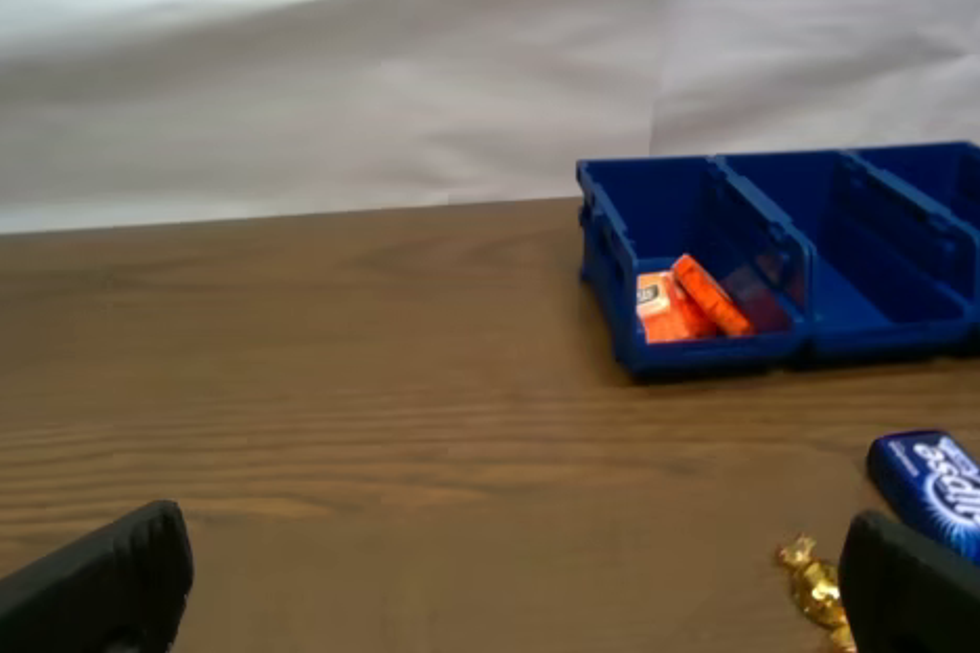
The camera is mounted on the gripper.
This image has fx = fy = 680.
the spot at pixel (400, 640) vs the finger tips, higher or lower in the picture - Lower.
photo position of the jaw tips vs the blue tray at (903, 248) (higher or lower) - Lower.
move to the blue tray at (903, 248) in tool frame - Right by 23.4 cm, down by 8.8 cm and forward by 34.2 cm.
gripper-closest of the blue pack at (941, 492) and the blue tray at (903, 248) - The blue pack.
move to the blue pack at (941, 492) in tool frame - Right by 18.1 cm, down by 13.1 cm and forward by 16.5 cm.
